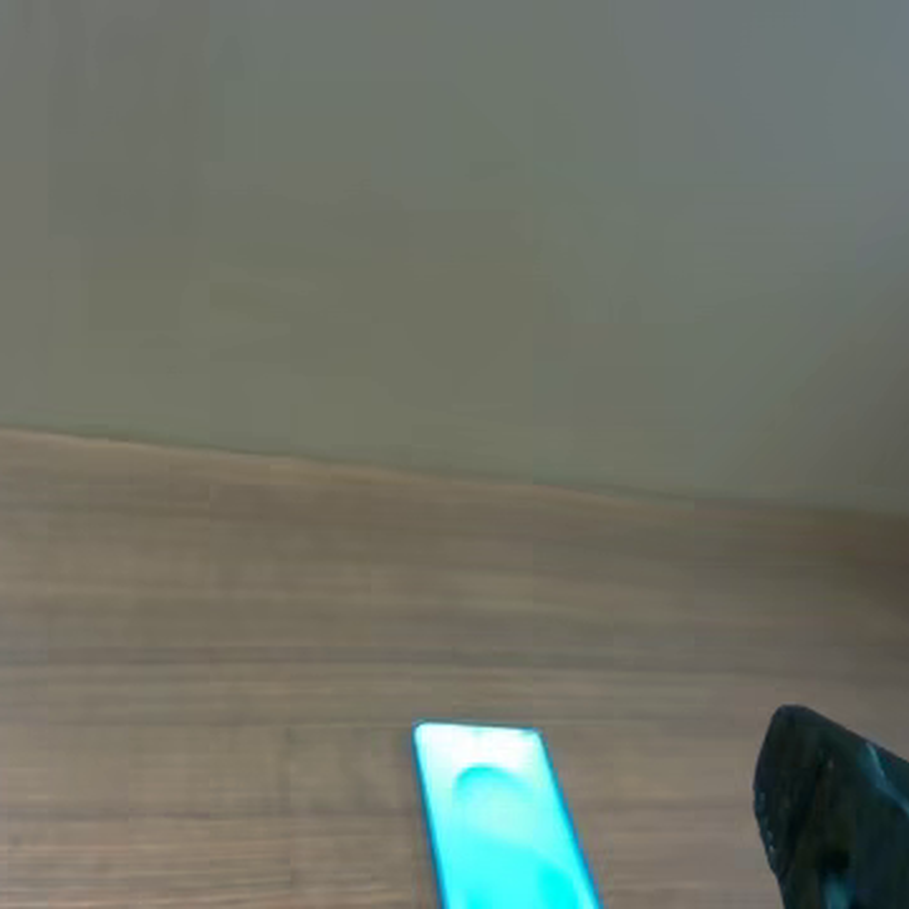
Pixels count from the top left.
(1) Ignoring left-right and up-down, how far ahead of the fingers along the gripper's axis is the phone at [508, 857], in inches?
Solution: 6.9 in
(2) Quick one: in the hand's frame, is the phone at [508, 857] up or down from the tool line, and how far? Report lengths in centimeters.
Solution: Down 24.5 cm
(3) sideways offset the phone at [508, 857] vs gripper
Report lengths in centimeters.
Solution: Right 6.0 cm
